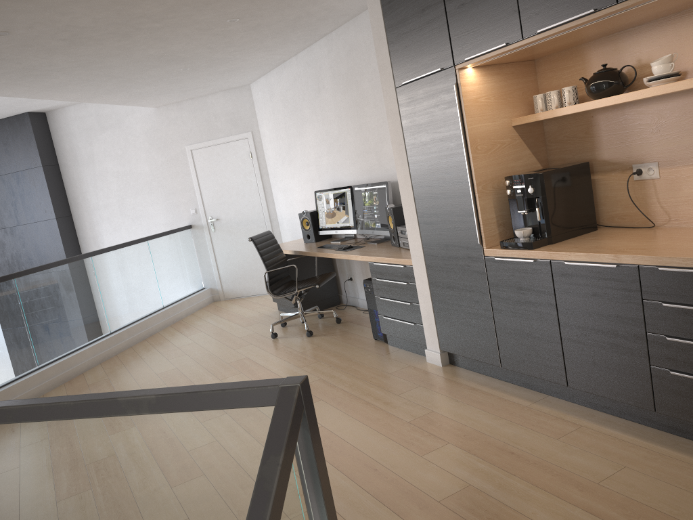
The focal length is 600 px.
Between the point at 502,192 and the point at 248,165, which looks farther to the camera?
the point at 248,165

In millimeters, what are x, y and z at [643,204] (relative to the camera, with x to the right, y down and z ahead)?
(1582, -294, 3200)

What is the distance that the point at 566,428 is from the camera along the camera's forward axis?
117 inches

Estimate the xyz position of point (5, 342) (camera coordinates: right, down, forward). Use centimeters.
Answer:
(-293, 71, 515)

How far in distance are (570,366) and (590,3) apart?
175 centimetres

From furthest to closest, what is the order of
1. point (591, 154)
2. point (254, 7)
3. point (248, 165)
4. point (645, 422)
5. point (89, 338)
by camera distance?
point (248, 165) > point (89, 338) > point (254, 7) > point (591, 154) > point (645, 422)

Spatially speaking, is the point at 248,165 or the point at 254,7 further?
the point at 248,165

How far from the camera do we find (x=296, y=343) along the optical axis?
5417 mm

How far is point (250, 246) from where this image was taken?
7983 mm

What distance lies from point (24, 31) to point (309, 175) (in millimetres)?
3291

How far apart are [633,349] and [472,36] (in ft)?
5.82

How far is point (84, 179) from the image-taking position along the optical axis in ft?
27.8

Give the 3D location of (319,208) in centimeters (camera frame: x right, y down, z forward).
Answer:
(-29, -54, 626)

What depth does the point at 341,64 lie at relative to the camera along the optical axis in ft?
18.2

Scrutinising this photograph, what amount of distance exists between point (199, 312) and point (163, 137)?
7.84 ft

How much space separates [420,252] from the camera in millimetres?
4067

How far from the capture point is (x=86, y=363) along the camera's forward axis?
587 centimetres

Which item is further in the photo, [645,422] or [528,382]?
[528,382]

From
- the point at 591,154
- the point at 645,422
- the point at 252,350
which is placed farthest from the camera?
the point at 252,350

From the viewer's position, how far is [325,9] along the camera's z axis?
474 cm

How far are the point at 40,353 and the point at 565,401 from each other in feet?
15.0

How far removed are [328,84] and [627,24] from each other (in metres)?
3.36

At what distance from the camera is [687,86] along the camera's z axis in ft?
8.53
